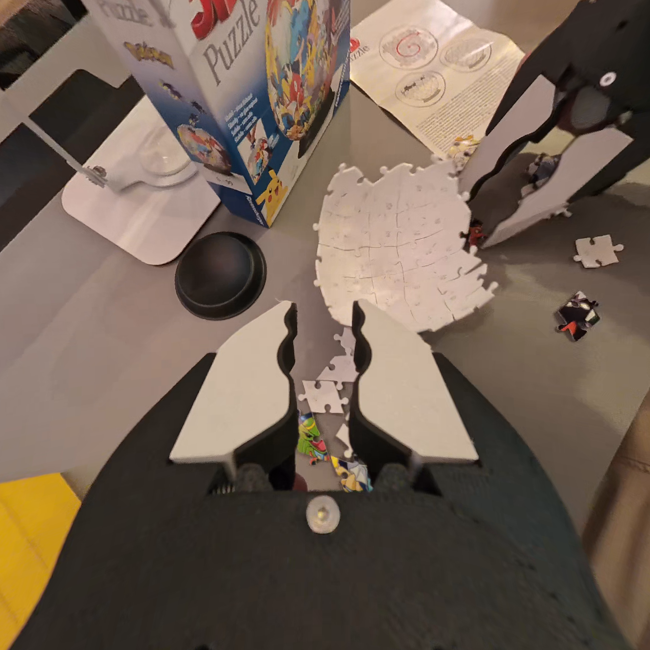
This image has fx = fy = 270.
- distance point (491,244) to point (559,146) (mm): 133
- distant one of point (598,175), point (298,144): point (298,144)
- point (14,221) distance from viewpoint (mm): 303
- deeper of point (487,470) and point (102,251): point (102,251)
